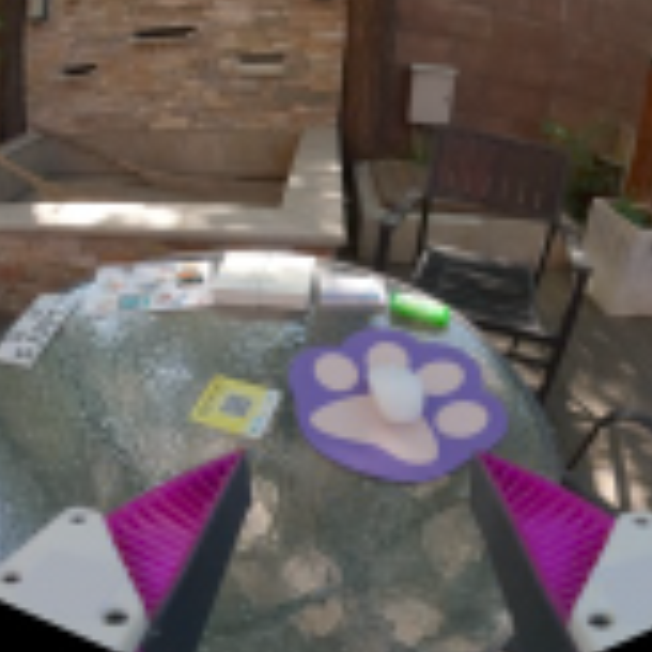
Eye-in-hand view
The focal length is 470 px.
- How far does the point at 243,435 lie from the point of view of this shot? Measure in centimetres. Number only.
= 51
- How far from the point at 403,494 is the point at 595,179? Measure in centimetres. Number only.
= 343
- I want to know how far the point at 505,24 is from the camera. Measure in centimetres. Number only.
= 275
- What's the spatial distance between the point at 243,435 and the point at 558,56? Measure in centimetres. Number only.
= 371
